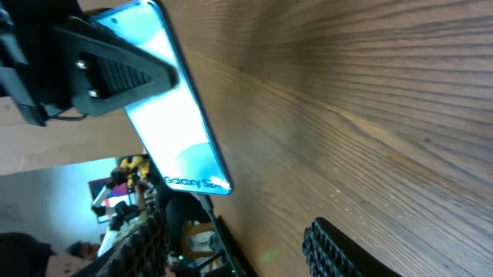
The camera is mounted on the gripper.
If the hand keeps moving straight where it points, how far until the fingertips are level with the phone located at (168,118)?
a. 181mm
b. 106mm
b. 106mm
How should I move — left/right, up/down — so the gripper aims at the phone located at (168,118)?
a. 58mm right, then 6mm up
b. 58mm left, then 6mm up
b. 58mm left, then 6mm up
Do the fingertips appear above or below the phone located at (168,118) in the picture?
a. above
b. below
b. below
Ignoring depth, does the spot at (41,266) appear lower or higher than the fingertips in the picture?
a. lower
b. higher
a. lower
